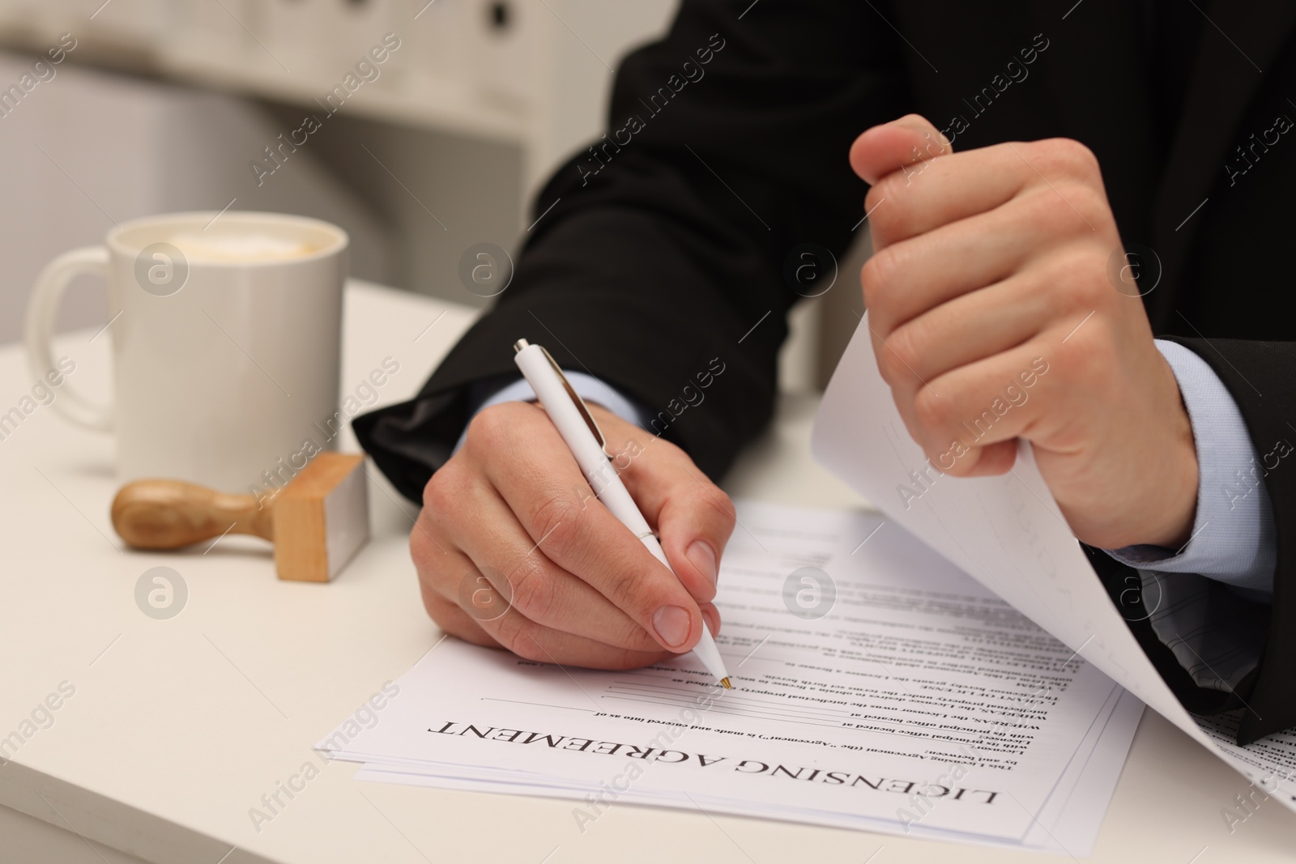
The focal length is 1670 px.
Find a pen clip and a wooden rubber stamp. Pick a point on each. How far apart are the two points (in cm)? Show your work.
Pen clip: pixel (578, 403), depth: about 50.0 cm
Wooden rubber stamp: pixel (279, 517), depth: about 52.7 cm
Offset across the image: about 10.2 cm
Depth offset = 52.7 - 50.0 = 2.7 cm
Total distance = sqrt(offset across the image^2 + depth offset^2) = sqrt(10.2^2 + 2.7^2) = 10.6 cm
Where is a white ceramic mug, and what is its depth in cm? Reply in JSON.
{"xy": [207, 342], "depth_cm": 55.2}
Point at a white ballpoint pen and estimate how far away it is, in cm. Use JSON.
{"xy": [599, 466], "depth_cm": 48.8}
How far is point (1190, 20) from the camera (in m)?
0.609
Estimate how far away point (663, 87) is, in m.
0.720
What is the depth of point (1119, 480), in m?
0.432
